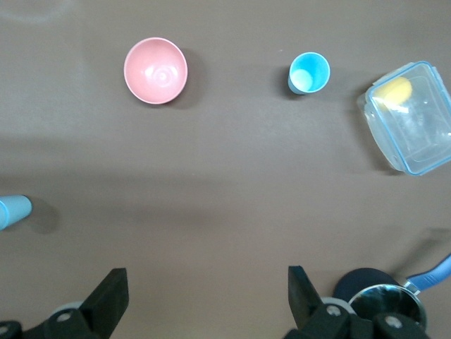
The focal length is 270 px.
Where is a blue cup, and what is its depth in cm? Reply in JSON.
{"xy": [16, 207], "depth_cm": 60.5}
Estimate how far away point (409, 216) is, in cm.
61.7
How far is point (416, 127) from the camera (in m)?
0.540
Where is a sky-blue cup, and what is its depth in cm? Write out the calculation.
Pixel: (309, 75)
Edges: (309, 52), (309, 92)
Size in the image = 92 − 52 = 40 px
Actual size ≈ 8.6 cm
Depth = focal length × actual size / size in the image = 270 × 8.6 / 40 = 58.0 cm
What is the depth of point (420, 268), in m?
0.630
